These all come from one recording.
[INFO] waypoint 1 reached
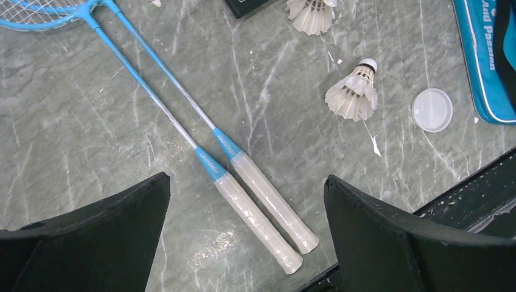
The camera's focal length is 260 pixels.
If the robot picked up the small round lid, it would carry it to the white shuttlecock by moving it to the left in the frame.
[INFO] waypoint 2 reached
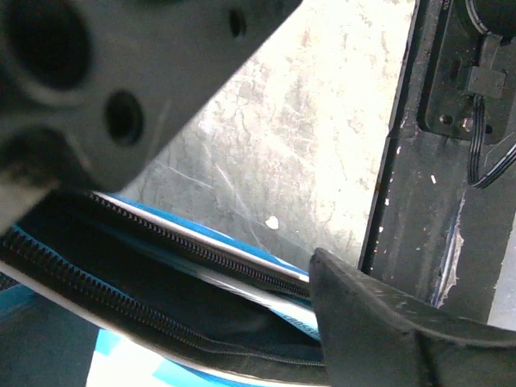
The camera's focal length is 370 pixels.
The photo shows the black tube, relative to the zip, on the right.
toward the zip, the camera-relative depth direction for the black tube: closer
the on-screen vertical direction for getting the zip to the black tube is up
